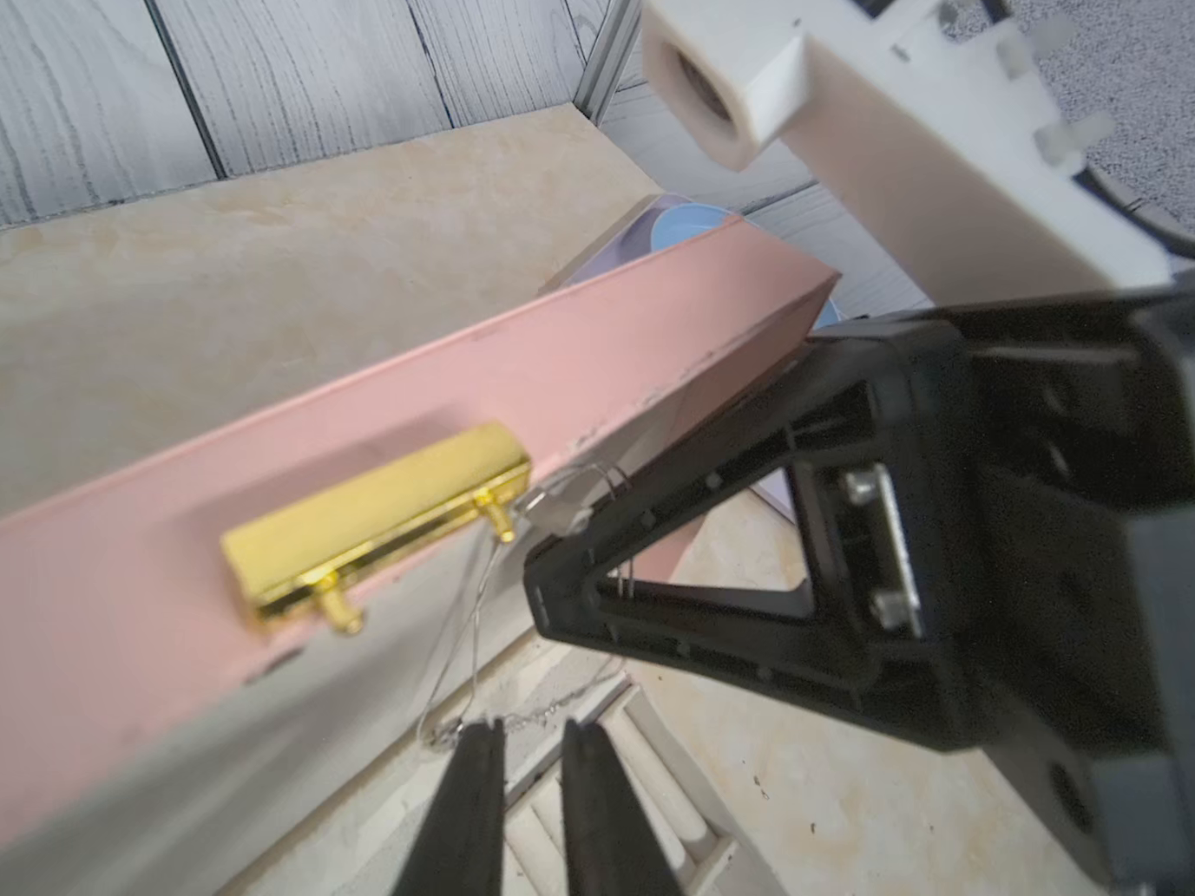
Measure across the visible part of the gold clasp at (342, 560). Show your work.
Physical span ≈ 3.2 cm
Edge pixels: (242, 603), (529, 482)
Span in the image = √((529 − 242)² + (603 − 482)²) = 311 px
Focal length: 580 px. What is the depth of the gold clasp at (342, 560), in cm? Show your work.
Distance from the camera = focal length × physical span / span in the image = 580 × 3.2 / 311 = 6.0 cm
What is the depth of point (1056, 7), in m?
0.444
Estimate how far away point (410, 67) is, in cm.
46.2
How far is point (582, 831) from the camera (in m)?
0.070
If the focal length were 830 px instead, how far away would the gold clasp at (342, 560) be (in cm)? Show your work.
Distance from the camera = focal length × physical span / span in the image = 830 × 3.2 / 311 = 8.5 cm
